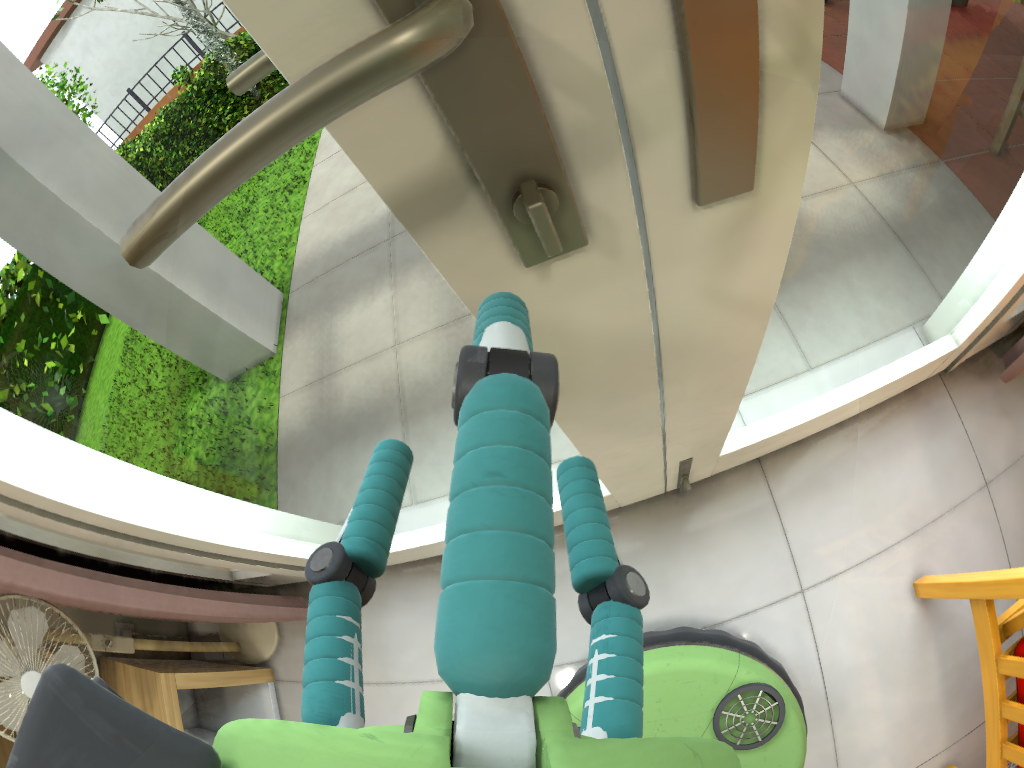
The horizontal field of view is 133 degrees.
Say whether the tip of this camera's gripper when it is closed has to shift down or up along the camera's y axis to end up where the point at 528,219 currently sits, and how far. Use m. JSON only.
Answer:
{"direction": "up", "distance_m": 0.094}

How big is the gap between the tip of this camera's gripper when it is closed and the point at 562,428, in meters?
0.349

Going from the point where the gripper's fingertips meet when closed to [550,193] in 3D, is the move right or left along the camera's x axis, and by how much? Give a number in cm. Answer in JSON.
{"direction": "right", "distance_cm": 2.4}

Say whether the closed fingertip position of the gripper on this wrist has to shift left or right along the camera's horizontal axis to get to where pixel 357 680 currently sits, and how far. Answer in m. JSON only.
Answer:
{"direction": "left", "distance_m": 0.027}

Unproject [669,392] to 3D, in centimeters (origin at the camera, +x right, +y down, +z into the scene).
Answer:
(16.8, 0.9, 45.1)

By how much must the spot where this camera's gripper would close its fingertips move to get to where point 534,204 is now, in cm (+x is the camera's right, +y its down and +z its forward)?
(1.6, -9.0, 4.1)

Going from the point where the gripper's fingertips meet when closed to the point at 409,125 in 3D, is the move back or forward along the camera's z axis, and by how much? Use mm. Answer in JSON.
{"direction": "forward", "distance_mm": 24}

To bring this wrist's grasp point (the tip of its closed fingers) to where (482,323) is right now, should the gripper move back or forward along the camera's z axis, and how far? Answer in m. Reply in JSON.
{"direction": "back", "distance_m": 0.030}

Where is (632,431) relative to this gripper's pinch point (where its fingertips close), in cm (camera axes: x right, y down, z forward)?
(15.7, 4.2, 40.4)

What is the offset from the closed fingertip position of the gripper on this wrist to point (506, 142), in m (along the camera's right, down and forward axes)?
(0.004, -0.117, 0.035)

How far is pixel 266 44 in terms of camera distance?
0.106 m

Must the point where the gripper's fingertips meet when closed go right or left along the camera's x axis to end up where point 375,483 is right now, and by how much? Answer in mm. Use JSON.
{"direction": "left", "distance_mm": 33}

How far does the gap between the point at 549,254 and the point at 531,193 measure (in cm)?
3.2

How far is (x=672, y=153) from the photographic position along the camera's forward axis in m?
0.188

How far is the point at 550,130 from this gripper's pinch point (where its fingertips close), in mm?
130

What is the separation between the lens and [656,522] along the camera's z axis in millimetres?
978

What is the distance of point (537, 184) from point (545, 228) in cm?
2.3

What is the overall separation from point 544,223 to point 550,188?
0.022m

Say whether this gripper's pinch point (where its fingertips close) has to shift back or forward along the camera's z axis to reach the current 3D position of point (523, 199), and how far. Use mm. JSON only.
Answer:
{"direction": "forward", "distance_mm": 45}

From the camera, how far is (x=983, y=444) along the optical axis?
0.694 m
